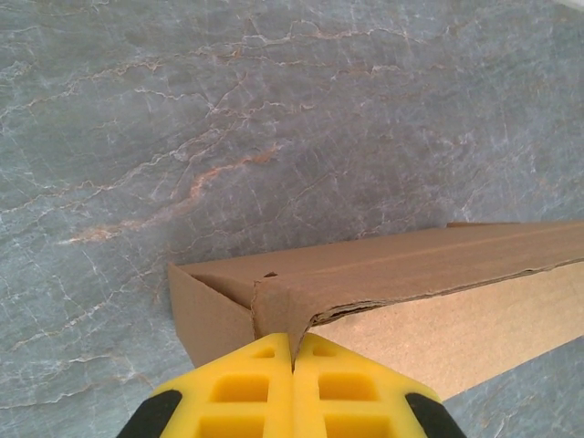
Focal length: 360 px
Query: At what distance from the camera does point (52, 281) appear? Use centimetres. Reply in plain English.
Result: It's roughly 23.4 cm from the lens.
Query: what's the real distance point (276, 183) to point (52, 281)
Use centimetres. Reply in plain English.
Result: Somewhere around 17.7 cm.
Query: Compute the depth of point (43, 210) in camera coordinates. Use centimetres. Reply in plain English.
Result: Its depth is about 23.5 cm.
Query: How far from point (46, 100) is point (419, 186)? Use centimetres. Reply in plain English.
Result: Best guess: 33.2 cm.
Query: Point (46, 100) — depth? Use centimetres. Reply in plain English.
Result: 23.9 cm.
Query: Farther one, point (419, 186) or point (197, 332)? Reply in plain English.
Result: Probably point (419, 186).
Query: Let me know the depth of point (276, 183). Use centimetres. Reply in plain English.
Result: That's 30.6 cm.
